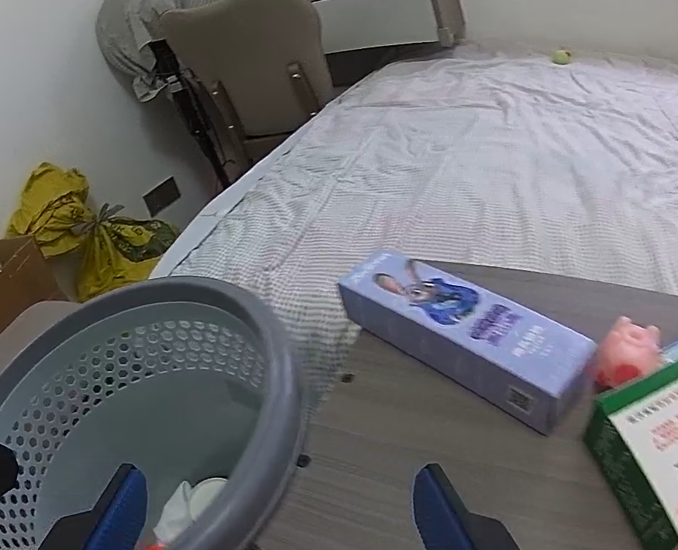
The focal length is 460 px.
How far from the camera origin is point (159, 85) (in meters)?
1.343

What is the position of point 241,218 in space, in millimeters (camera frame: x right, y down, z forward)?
(-140, -85, 668)

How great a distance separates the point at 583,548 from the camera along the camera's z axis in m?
0.155

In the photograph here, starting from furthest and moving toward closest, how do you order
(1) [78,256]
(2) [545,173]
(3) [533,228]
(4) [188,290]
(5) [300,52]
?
(1) [78,256] > (5) [300,52] > (2) [545,173] > (3) [533,228] > (4) [188,290]

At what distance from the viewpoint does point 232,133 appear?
1.378m

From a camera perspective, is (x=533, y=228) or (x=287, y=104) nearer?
(x=533, y=228)

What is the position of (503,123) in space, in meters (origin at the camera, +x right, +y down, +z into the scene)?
(0.305, -0.287, 0.790)

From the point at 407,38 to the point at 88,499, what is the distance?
134.9cm

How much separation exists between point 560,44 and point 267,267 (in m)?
1.464

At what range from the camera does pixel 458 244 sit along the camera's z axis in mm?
506

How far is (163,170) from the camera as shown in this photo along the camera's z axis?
162.2 centimetres

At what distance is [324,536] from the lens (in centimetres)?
18.7

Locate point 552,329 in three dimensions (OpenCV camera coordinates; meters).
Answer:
(0.110, 0.023, 0.219)

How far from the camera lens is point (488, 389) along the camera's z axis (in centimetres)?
22.4

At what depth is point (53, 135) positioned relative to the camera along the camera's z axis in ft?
3.928

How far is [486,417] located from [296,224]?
0.429 m

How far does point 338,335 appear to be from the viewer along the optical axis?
0.452 metres

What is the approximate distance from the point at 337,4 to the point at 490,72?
1.625ft

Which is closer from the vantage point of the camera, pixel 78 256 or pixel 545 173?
pixel 545 173

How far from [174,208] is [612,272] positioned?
1.579 m

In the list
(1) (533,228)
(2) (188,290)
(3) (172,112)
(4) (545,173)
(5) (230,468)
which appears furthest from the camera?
(3) (172,112)

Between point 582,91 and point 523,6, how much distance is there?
2.258 ft

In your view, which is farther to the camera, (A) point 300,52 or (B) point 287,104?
(B) point 287,104
